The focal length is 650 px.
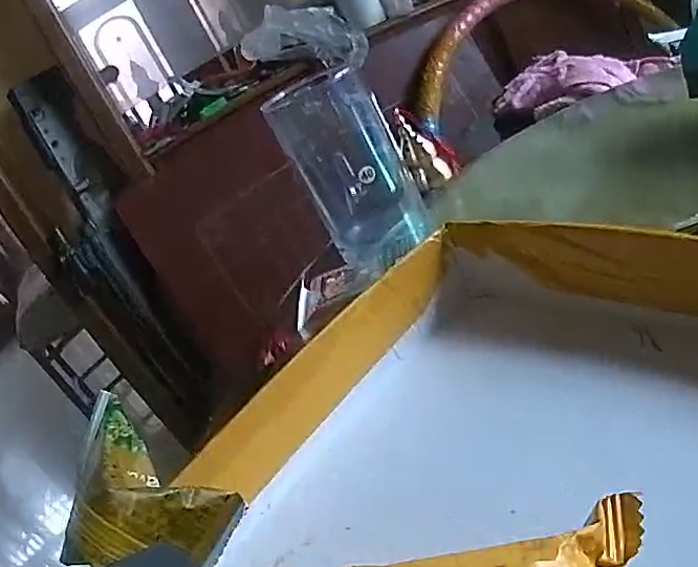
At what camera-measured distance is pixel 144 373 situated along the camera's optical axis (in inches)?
50.41

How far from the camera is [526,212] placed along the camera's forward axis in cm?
40.2

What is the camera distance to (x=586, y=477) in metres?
0.20

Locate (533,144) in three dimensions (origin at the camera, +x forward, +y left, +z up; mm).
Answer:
(486, -138, 114)

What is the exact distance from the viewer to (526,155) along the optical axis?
47.2cm

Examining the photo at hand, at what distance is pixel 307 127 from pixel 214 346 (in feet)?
2.87

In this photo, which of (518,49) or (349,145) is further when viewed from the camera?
(518,49)

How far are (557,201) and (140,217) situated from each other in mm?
956

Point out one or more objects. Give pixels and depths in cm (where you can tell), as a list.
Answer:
- tray (695, 251): 21.7 cm
- round glass table (642, 161)

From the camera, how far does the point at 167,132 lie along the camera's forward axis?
124.5 centimetres

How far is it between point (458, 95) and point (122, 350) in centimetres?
84.7

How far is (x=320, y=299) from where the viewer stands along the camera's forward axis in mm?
417

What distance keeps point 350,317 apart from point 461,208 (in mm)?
199

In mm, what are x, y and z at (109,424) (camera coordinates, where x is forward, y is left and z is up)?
(172, 69, -36)

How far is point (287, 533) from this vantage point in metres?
0.24

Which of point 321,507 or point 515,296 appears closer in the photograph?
point 321,507

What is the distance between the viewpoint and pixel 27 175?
3.777 feet
